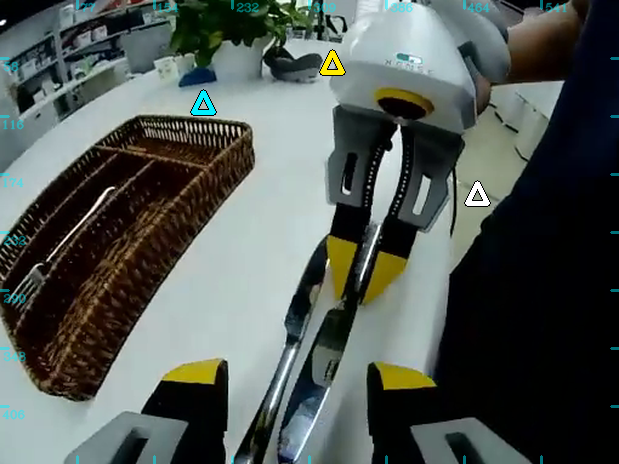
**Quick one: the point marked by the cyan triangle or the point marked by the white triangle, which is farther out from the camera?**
the point marked by the white triangle

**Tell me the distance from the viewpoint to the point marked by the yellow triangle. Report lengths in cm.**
81.9 centimetres

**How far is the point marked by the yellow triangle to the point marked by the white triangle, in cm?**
156.0 centimetres

